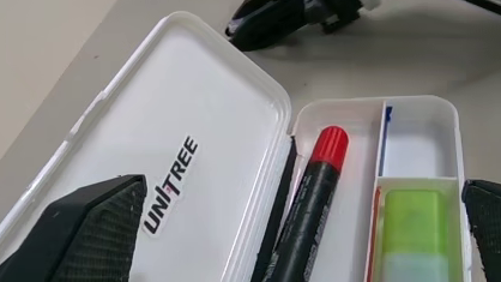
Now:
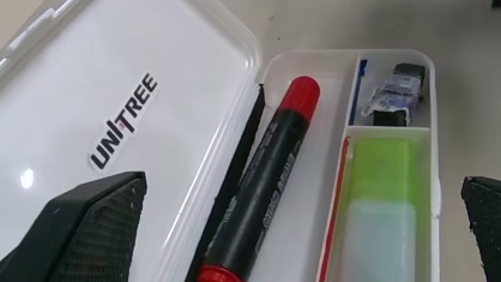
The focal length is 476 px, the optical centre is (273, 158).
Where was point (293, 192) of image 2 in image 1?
[329, 245]
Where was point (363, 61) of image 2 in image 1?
[389, 108]
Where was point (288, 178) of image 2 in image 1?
[323, 230]
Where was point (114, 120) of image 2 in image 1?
[162, 185]
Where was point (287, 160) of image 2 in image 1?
[322, 212]
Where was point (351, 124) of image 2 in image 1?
[381, 173]
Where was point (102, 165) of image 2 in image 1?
[154, 229]
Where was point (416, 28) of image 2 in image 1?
[438, 71]
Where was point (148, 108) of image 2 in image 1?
[190, 170]
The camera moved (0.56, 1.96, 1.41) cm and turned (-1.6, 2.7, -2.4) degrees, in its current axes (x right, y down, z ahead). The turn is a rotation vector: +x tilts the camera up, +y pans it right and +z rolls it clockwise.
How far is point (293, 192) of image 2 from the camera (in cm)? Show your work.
In image 1: (329, 245)
Lens distortion: small
Corrected for the turn = (329, 245) rotated by (1.6, -2.7, 2.4) degrees = (303, 233)
Parallax in y = 233 - 192 = 41 px
Pixels from centre = 233 - 158 = 75 px
Depth = (focal length * move down - pixels from centre * move ahead) / parallax = (476 * 1.96 - 75 * 1.41) / 41 = (932.96 - 105.75) / 41 = 827.21 / 41 = 20.2 cm
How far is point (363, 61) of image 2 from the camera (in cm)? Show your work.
In image 1: (389, 108)
Lens distortion: small
Corrected for the turn = (389, 108) rotated by (1.6, -2.7, 2.4) degrees = (368, 100)
Parallax in y = 100 - 61 = 39 px
Pixels from centre = 100 - 158 = -58 px
Depth = (focal length * move down - pixels from centre * move ahead) / parallax = (476 * 1.96 - (-58) * 1.41) / 39 = (932.96 - (-81.78)) / 39 = 1014.74 / 39 = 26.0 cm
